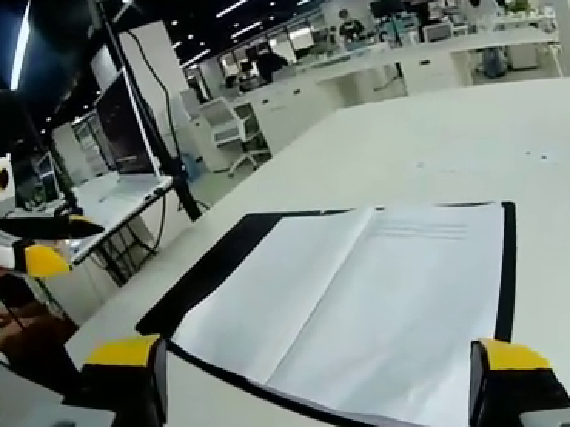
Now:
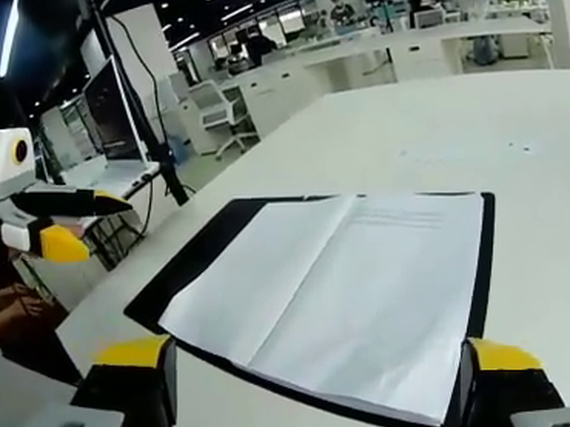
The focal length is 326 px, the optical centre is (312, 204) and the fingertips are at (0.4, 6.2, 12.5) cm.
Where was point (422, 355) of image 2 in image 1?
[450, 368]
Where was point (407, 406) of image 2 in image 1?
[435, 422]
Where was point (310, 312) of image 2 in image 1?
[330, 327]
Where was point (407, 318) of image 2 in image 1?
[432, 331]
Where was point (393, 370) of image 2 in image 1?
[421, 385]
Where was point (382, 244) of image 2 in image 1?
[404, 256]
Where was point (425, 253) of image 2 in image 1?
[448, 265]
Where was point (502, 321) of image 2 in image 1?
[529, 330]
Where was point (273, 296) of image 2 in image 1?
[291, 312]
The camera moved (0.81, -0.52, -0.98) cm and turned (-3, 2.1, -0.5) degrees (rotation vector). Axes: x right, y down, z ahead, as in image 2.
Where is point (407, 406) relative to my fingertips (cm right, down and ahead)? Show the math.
Match in image 1: (435, 422)
Lens distortion: too large to triangulate
Depth ≈ 19.8 cm
Right of the camera ≈ 6.9 cm
Down from the camera ≈ 14.7 cm
Offset = (right, down, depth) - fingertips = (6.9, 14.7, 19.8) - (0.4, 6.2, 12.5) = (6.5, 8.5, 7.3) cm
Between the fingers? no
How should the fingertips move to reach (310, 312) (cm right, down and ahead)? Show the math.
Match in image 1: (330, 327)
Lens distortion: small
With the camera's turn undone = (330, 327) rotated by (3, -2.1, 0.5) degrees = (317, 308)
Shift in x = 317 - 310 = 7 px, too small to triangulate
Depth ≈ 32.4 cm
Right of the camera ≈ -0.2 cm
Down from the camera ≈ 11.1 cm
Offset = (right, down, depth) - fingertips = (-0.2, 11.1, 32.4) - (0.4, 6.2, 12.5) = (-0.6, 4.9, 19.9) cm
Between the fingers? no
